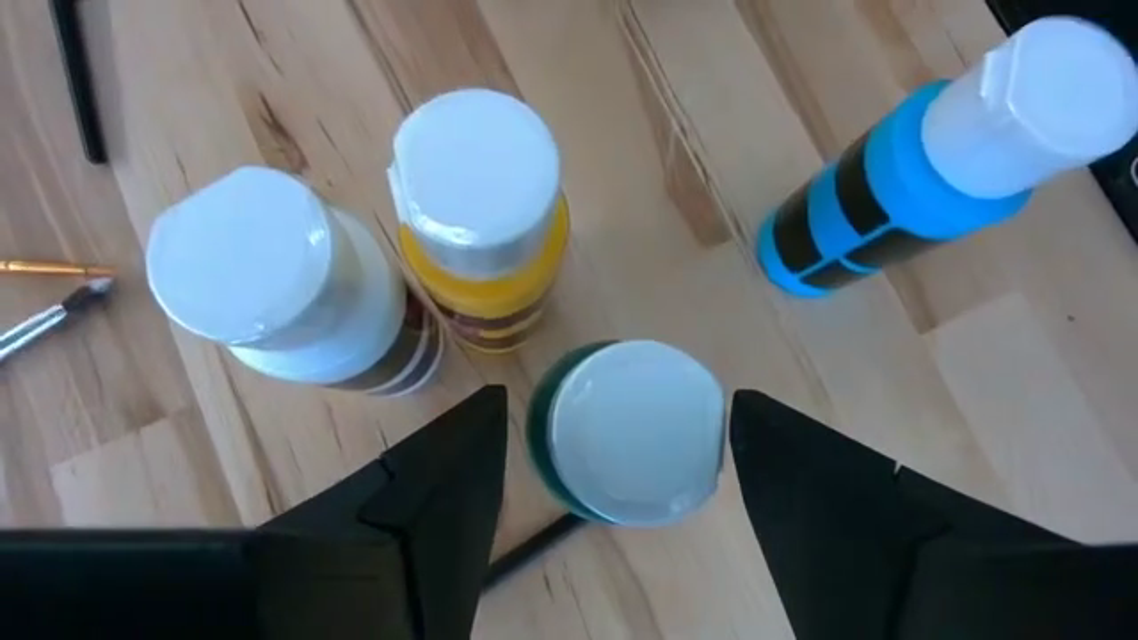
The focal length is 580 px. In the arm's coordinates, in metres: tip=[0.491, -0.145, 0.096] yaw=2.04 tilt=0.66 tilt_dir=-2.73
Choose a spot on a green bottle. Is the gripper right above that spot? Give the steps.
Green bottle: at (633, 432)
Spot straight below the gripper: (626, 425)
Error right in the image ≈ -0.002 m
Error up in the image ≈ -0.004 m
Image right, in the arm's axes = (cos(yaw), sin(yaw)) = (cos(2.04), sin(2.04)) = (-0.452, 0.892)
Image up, in the arm's axes = (-sin(yaw), cos(yaw)) = (-0.892, -0.452)
Move = error right · image right + error up · image up = -0.002 · (-0.452, 0.892) + (-0.004) · (-0.892, -0.452) = (0.004, 0.000) m
Target = tip + move = (0.491, -0.145) + (0.004, 0.000) = (0.495, -0.145) m
Distance to move = √(0.004² + 0.000²) = 0.004 m
Lined up (within 0.02 m)? 0.004 < 0.02, so yes
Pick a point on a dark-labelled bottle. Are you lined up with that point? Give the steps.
Dark-labelled bottle: at (267, 276)
Spot straight below the gripper: (626, 425)
Error right in the image ≈ -0.056 m
Error up in the image ≈ 0.017 m
Image right, in the arm's axes = (cos(yaw), sin(yaw)) = (cos(2.04), sin(2.04)) = (-0.452, 0.892)
Image up, in the arm's axes = (-sin(yaw), cos(yaw)) = (-0.892, -0.452)
Move = error right · image right + error up · image up = -0.056 · (-0.452, 0.892) + 0.017 · (-0.892, -0.452) = (0.010, -0.058) m
Target = tip + move = (0.491, -0.145) + (0.010, -0.058) = (0.501, -0.203) m
Distance to move = √(0.010² + (-0.058)²) = 0.059 m
Lined up (within 0.02 m)? 0.059 ≥ 0.02, so no
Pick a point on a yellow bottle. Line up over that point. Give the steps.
Yellow bottle: at (480, 212)
Spot straight below the gripper: (626, 425)
Error right in the image ≈ -0.026 m
Error up in the image ≈ 0.029 m
Image right, in the arm's axes = (cos(yaw), sin(yaw)) = (cos(2.04), sin(2.04)) = (-0.452, 0.892)
Image up, in the arm's axes = (-sin(yaw), cos(yaw)) = (-0.892, -0.452)
Move = error right · image right + error up · image up = -0.026 · (-0.452, 0.892) + 0.029 · (-0.892, -0.452) = (-0.014, -0.036) m
Target = tip + move = (0.491, -0.145) + (-0.014, -0.036) = (0.477, -0.181) m
Distance to move = √((-0.014)² + (-0.036)²) = 0.039 m
Lined up to begin with (within 0.02 m)? 0.039 ≥ 0.02, so no
